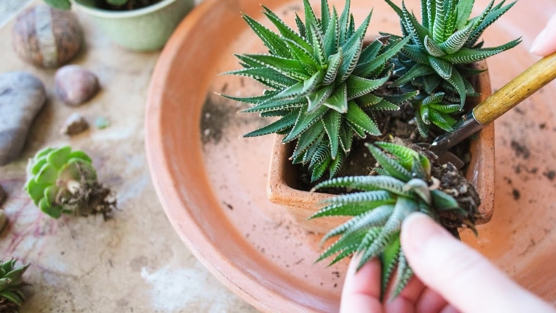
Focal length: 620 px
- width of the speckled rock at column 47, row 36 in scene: 5 cm
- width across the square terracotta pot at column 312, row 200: 11 cm
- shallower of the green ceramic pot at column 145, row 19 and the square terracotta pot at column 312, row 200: the square terracotta pot
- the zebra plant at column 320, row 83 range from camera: 28 cm
